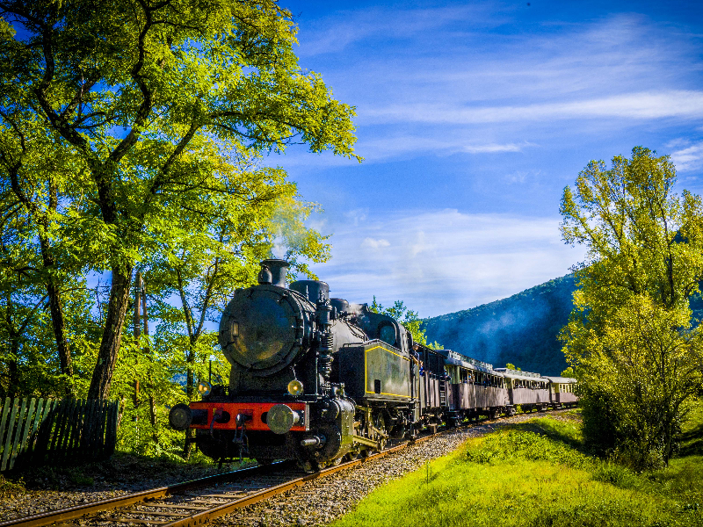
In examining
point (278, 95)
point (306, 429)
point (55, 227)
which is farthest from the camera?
point (278, 95)

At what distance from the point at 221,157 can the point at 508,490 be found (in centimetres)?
1373

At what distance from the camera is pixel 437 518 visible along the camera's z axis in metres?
5.76

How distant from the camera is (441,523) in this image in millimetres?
5599

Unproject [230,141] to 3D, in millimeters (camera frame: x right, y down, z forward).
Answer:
(-3871, -3896, 16034)

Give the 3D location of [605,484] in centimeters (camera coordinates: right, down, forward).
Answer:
(454, 394, 886)

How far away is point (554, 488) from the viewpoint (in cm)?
758

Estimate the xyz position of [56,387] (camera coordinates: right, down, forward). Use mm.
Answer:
(-6870, 2899, 11705)

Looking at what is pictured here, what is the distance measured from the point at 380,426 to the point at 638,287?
1541cm

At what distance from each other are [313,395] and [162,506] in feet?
9.25

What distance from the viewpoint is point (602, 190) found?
74.0 ft

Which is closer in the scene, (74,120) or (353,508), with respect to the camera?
(353,508)

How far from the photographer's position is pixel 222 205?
11.5 meters

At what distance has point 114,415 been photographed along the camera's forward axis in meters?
10.3

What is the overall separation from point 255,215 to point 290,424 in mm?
7430

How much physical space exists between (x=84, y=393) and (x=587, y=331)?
62.4ft

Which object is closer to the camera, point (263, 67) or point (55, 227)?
point (55, 227)

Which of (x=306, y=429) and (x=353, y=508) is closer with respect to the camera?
(x=353, y=508)

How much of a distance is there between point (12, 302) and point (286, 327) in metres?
8.16

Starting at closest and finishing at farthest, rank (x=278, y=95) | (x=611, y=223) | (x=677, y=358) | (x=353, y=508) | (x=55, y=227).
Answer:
(x=353, y=508), (x=55, y=227), (x=278, y=95), (x=677, y=358), (x=611, y=223)

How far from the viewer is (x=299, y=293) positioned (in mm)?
9456

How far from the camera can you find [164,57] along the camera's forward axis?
1073 centimetres

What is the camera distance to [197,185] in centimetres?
1093
